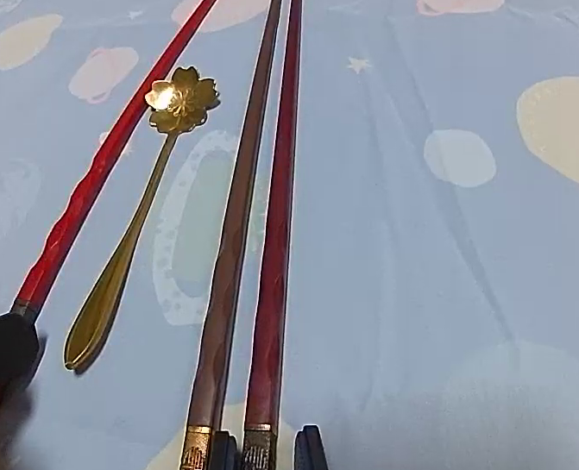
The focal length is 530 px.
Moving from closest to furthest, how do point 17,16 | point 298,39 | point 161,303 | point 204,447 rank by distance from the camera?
point 204,447 < point 161,303 < point 298,39 < point 17,16

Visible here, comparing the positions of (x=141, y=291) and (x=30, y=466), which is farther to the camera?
(x=141, y=291)

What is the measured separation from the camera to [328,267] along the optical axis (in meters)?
0.147

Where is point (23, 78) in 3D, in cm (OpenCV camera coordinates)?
(-13.4, -8.5, 24.5)

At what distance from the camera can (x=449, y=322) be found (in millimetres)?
131

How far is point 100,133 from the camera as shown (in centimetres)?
20.2

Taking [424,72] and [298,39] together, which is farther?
[298,39]

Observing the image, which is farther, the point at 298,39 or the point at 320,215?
the point at 298,39

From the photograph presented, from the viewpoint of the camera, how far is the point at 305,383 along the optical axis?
12.9cm

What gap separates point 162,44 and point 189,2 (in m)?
0.037

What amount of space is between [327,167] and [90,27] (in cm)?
17.4

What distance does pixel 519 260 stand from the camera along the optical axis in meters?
0.138

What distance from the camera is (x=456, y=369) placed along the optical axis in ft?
0.406

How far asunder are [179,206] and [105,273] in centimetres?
3.2

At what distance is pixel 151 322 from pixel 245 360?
3.1 cm

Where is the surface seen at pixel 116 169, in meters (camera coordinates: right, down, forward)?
(-0.062, -0.025, 0.186)

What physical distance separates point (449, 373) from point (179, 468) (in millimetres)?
71

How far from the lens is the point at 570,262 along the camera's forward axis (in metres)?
0.135

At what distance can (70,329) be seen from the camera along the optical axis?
15.0 cm

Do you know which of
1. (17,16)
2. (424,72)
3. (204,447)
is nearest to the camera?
(204,447)

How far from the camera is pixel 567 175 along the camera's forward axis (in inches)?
5.98

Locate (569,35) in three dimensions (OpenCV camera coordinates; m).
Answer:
(0.116, -0.087, 0.192)

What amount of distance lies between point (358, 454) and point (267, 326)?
0.136 feet
